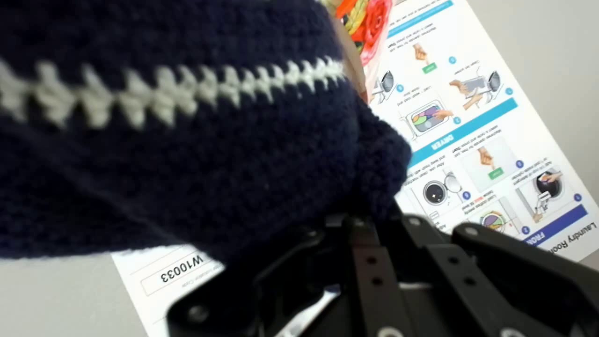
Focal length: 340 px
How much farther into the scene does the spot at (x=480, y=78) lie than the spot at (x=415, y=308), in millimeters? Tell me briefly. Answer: Roughly 614 millimeters.
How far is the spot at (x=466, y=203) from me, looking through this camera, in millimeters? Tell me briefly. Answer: Close to 657 millimeters.
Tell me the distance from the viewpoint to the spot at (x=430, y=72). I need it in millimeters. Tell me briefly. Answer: 702 millimeters.
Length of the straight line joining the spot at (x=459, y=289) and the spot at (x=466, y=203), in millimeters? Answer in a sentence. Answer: My estimate is 636 millimeters.
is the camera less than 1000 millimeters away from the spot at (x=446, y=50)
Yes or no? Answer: Yes
